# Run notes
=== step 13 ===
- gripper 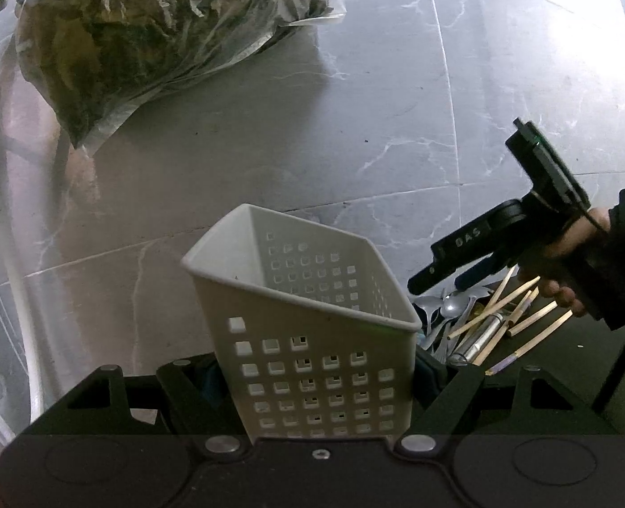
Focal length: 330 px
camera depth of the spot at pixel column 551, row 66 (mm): 372
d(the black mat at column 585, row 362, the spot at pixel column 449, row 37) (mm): 404
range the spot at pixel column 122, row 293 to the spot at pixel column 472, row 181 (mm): 449
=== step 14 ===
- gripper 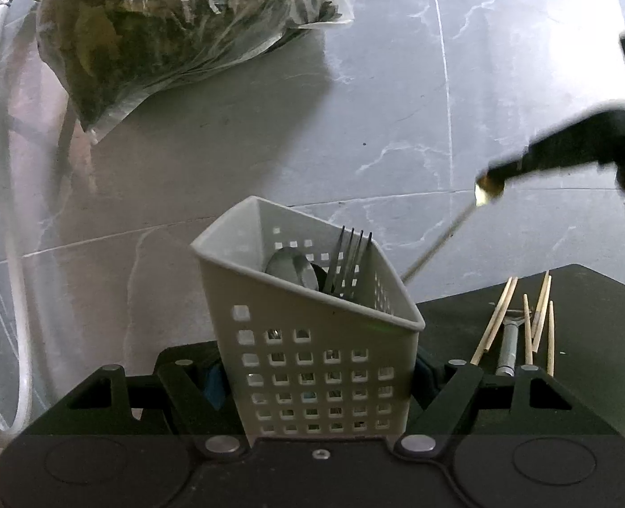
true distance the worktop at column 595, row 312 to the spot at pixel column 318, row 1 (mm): 499
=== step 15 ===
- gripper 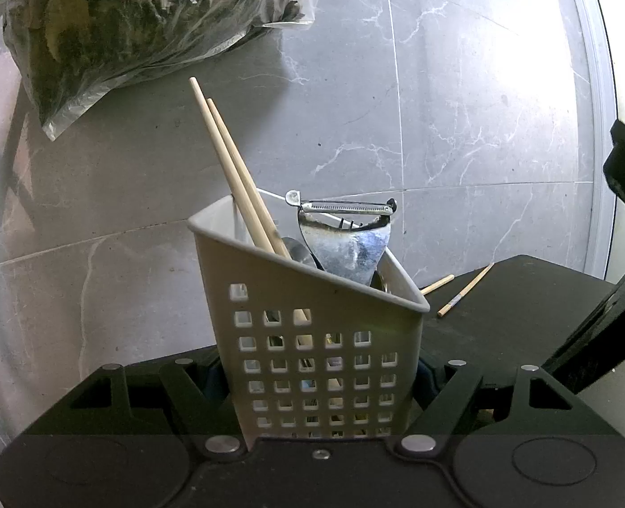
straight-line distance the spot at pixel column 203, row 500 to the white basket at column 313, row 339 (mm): 63
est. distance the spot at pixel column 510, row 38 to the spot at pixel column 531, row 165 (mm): 256
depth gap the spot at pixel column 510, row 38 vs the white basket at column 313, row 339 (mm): 350
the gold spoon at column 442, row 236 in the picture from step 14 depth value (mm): 415
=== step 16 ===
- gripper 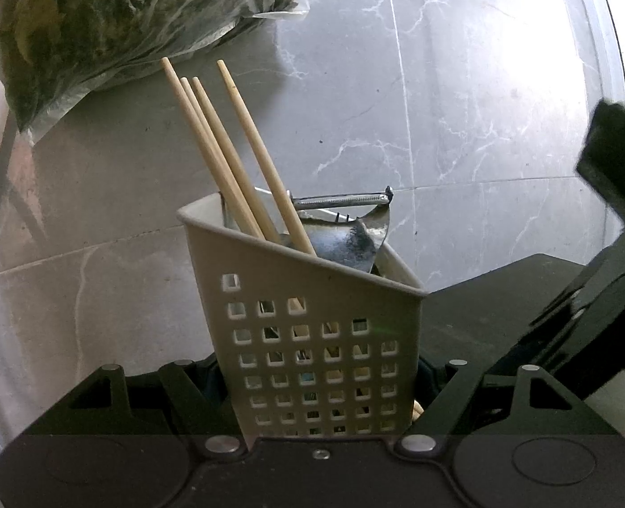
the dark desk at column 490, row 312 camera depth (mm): 356
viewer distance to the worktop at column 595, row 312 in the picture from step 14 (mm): 337
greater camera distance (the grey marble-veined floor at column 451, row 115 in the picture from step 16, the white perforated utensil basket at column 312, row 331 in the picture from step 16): grey marble-veined floor
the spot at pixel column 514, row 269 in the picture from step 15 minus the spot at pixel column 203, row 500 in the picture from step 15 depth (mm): 464
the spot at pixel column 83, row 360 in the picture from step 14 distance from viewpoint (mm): 365
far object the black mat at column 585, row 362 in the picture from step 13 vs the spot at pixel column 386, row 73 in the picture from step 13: spot at pixel column 386, row 73 in the picture from step 13
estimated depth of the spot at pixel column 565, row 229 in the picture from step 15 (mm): 652
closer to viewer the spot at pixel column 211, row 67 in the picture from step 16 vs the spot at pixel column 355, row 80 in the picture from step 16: spot at pixel column 211, row 67 in the picture from step 16
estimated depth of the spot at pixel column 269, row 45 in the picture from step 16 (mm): 291
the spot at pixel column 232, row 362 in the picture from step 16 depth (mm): 106
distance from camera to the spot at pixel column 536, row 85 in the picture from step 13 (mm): 375
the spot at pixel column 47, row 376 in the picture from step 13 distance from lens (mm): 338
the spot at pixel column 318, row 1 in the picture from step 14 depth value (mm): 225
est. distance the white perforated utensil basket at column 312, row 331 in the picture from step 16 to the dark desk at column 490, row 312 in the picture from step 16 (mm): 336
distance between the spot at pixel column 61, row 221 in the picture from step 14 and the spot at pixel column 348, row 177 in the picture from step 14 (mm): 346
